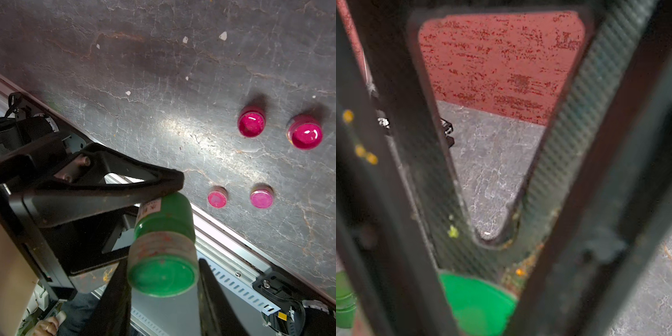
nearest to cam (the surface at 493,134|the surface at 519,91): the surface at 493,134
estimated depth of the surface at 544,62: 700 millimeters
depth to the surface at 487,55: 738 millimeters
spatial distance the surface at 519,91 to the surface at 487,55: 83 millimeters
measured distance the surface at 493,134 to the surface at 544,62: 156 millimeters
